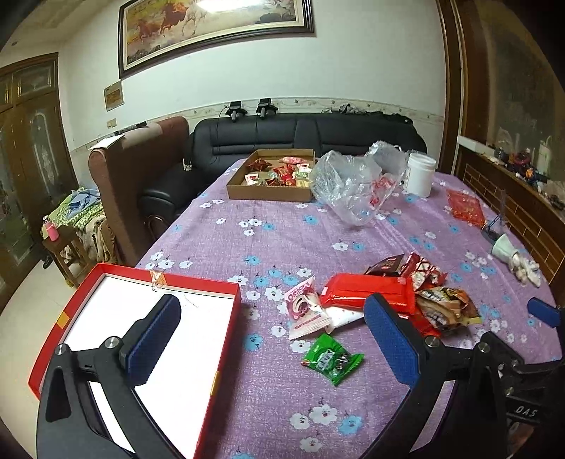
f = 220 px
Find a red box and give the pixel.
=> 226,339
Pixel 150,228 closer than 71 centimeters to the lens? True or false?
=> False
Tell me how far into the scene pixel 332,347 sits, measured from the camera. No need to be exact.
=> 20 centimeters
